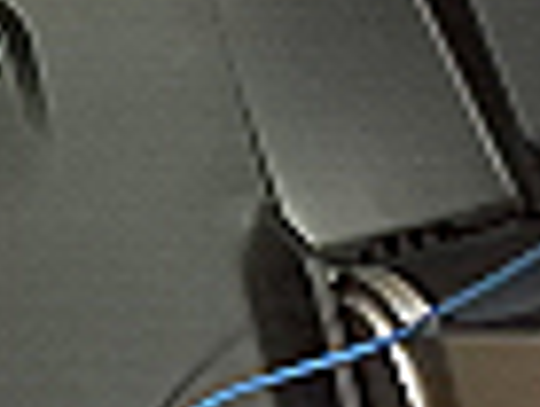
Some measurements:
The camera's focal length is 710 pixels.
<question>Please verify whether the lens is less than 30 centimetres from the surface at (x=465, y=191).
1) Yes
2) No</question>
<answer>2) No</answer>
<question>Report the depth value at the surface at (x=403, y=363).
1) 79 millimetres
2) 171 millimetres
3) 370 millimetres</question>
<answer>3) 370 millimetres</answer>
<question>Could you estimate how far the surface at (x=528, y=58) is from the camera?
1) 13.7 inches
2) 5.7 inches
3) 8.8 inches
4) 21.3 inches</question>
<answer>4) 21.3 inches</answer>
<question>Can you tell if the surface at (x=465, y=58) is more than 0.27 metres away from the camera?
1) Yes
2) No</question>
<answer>1) Yes</answer>
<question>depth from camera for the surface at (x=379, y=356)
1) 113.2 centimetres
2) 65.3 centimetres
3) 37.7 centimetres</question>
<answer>3) 37.7 centimetres</answer>
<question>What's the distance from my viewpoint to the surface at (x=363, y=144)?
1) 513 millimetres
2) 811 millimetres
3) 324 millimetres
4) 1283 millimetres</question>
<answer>1) 513 millimetres</answer>
